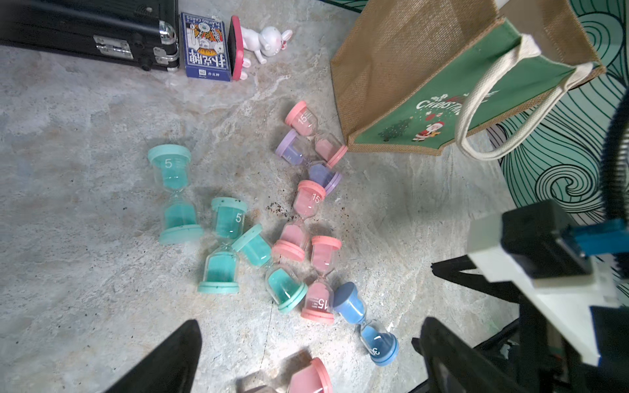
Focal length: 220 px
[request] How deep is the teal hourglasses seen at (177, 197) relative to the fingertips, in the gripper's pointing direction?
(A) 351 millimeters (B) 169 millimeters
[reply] B
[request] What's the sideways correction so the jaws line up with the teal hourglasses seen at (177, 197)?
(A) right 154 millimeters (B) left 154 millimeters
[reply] B
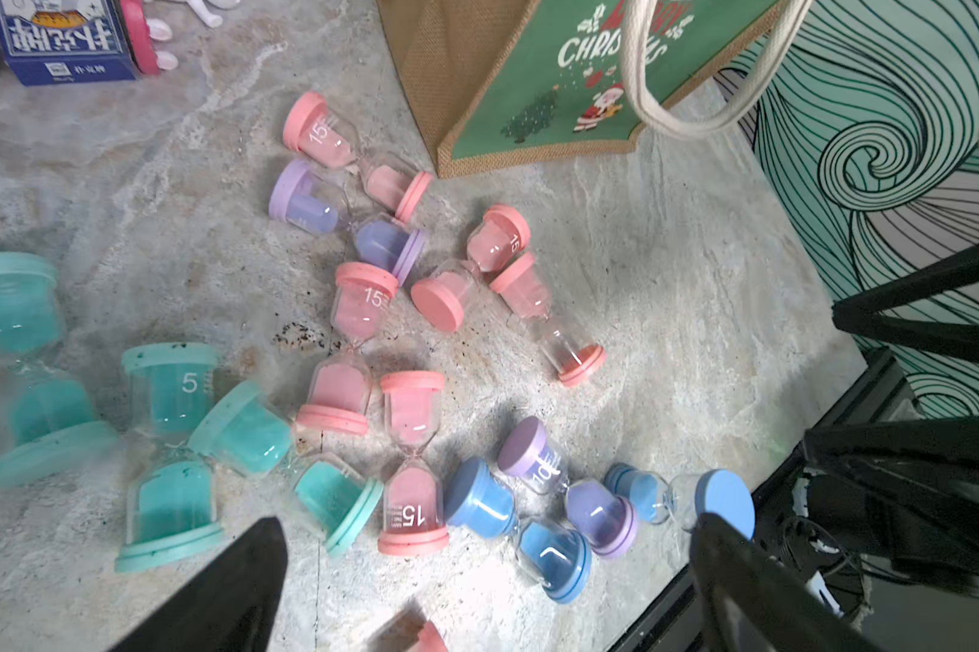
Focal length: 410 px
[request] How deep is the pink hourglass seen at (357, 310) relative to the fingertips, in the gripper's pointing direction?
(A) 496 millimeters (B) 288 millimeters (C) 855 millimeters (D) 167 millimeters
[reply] D
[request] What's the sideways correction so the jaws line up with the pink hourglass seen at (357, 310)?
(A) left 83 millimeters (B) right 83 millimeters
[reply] A
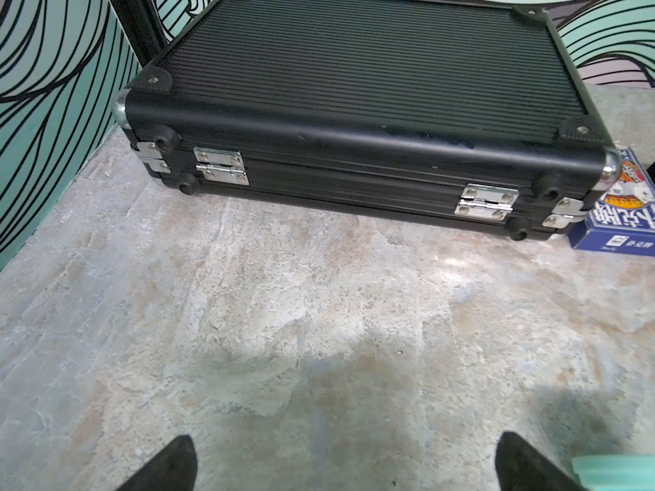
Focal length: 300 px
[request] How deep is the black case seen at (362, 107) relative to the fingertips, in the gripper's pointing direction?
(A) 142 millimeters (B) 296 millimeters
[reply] A
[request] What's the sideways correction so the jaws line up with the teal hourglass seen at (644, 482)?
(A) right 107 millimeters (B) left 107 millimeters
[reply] A
